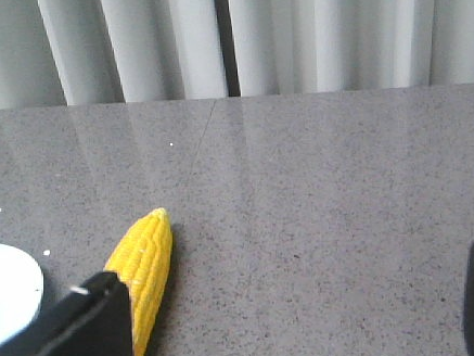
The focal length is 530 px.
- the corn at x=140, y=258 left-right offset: Left 4.7 inches
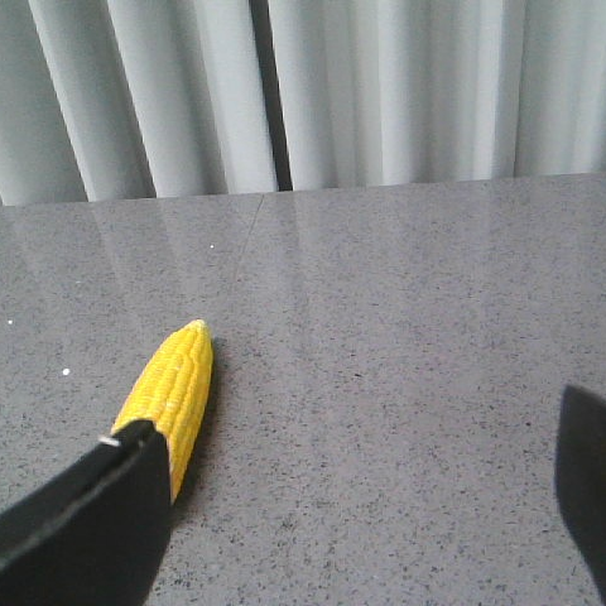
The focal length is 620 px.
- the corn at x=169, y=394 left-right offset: Left 4.8 inches
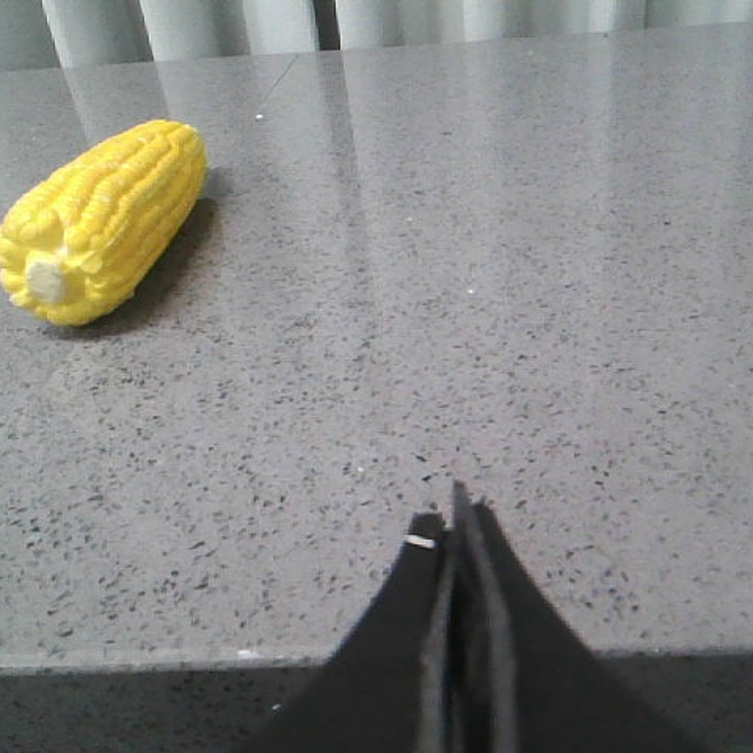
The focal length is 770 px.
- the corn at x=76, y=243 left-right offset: Left 5.3 inches
